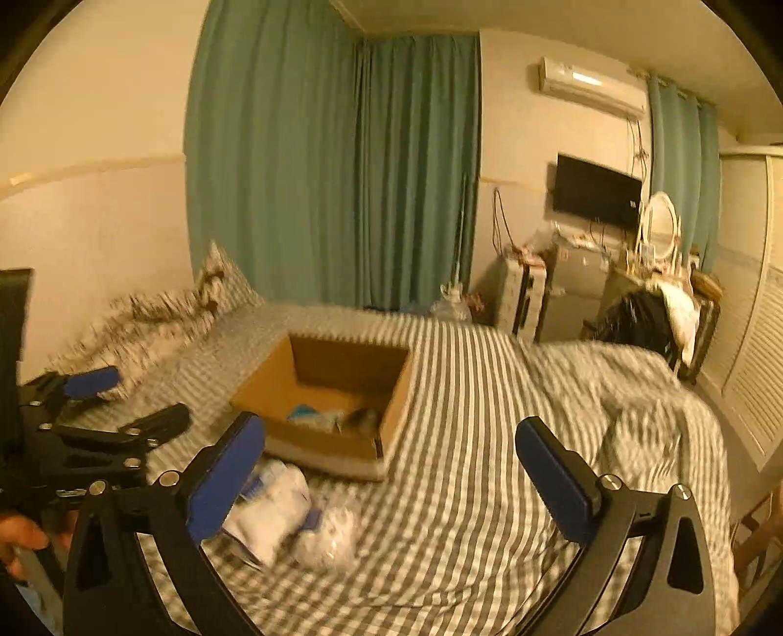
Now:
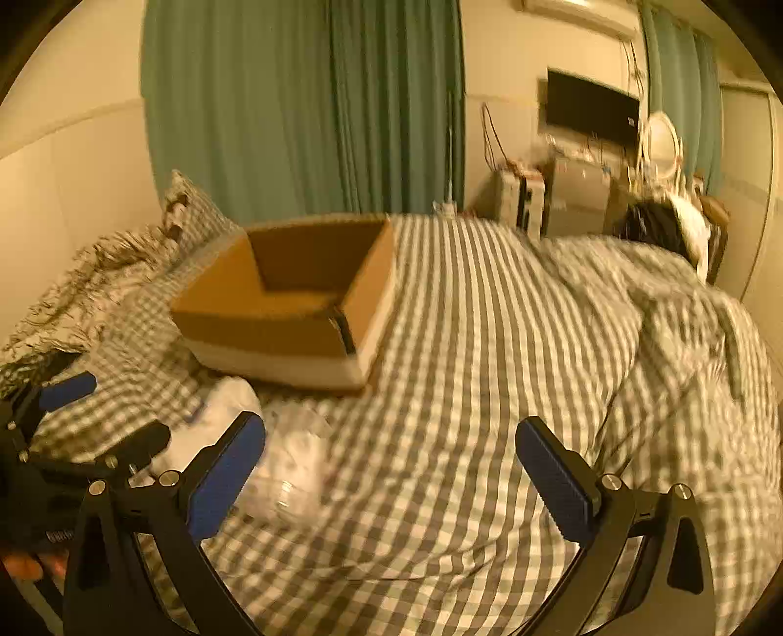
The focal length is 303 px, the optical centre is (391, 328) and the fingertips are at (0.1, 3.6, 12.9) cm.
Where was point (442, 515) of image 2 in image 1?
[436, 568]
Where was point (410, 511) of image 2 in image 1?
[415, 564]
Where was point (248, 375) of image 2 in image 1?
[296, 462]
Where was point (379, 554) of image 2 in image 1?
[394, 590]
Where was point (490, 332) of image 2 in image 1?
[480, 439]
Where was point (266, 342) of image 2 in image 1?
[319, 445]
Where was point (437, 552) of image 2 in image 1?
[432, 590]
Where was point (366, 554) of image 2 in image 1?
[385, 589]
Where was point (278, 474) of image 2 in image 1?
[323, 537]
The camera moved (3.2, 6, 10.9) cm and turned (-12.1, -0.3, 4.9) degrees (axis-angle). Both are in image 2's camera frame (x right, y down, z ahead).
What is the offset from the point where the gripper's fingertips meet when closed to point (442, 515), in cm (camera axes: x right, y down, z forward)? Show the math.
Match in image 1: (436, 568)
Lens distortion: too large to triangulate
Depth by eye: about 18.6 cm
Right of the camera: about 3.7 cm
Down from the camera: about 13.6 cm
From the fingertips = (right, down, depth) - fingertips = (3.7, 13.6, 18.6) - (0.1, 3.6, 12.9) = (3.6, 10.0, 5.7) cm
Would closing now pinch that exact spot? no
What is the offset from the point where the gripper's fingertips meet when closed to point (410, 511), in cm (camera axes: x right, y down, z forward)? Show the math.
Match in image 1: (415, 564)
Lens distortion: too large to triangulate
Depth by eye: about 18.9 cm
Right of the camera: about 1.4 cm
Down from the camera: about 13.2 cm
From the fingertips = (right, down, depth) - fingertips = (1.4, 13.2, 18.9) - (0.1, 3.6, 12.9) = (1.3, 9.6, 6.0) cm
Would closing now pinch that exact spot? no
